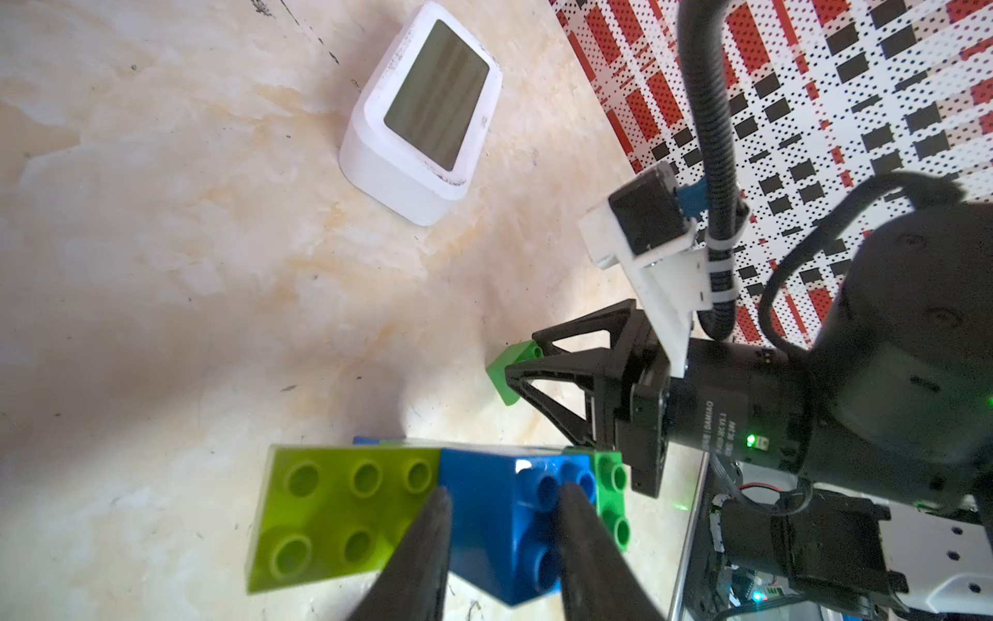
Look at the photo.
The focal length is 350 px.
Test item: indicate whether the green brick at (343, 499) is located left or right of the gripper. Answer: left
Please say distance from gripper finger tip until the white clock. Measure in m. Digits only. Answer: 0.206
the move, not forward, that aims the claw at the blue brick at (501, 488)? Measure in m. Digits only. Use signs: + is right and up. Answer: (0.000, 0.007)
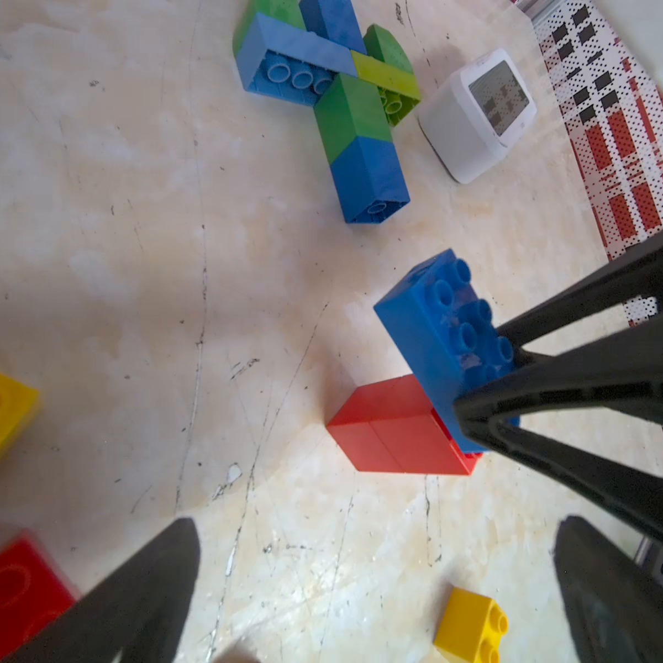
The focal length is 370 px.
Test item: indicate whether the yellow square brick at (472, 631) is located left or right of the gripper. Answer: right
